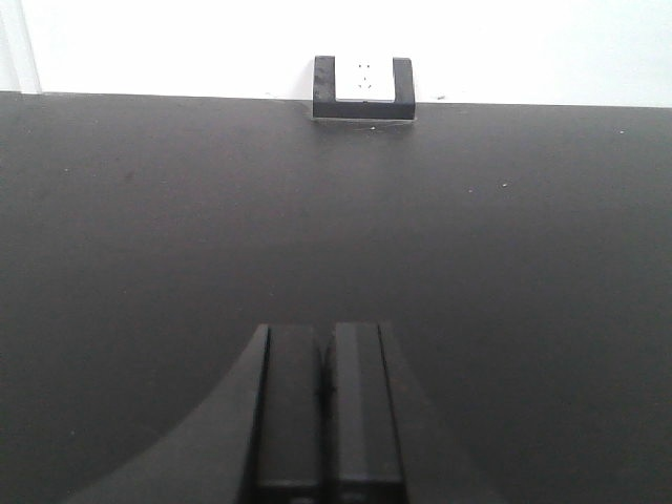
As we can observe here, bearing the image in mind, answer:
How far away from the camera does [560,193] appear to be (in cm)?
54.8

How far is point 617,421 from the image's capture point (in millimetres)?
288

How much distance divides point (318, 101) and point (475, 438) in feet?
1.808

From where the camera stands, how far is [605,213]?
0.509 m

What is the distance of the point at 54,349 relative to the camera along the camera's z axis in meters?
0.324

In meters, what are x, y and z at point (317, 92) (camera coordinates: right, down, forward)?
(-0.010, -0.195, 0.741)

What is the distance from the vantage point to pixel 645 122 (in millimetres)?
752

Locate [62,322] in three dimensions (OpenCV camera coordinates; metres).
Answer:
(-0.174, 0.063, 0.345)

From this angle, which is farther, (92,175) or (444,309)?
(92,175)

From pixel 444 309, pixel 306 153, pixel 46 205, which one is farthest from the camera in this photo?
pixel 306 153

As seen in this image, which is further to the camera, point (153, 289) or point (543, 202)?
point (543, 202)

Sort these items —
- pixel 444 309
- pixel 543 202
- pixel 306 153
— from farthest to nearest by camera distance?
pixel 306 153 → pixel 543 202 → pixel 444 309

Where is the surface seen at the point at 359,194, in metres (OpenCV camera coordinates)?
(0.036, -0.035, 0.532)

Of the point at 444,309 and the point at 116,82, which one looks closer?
the point at 444,309

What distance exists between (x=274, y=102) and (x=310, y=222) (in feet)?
1.237

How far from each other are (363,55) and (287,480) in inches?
30.18

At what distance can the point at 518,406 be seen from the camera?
11.64 inches

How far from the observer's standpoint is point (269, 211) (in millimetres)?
493

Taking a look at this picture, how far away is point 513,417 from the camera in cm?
28.9

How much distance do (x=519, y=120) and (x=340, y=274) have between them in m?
0.477

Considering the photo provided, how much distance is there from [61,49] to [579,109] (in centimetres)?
79.3

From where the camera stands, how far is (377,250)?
1.443ft

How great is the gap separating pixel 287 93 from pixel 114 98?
262 millimetres
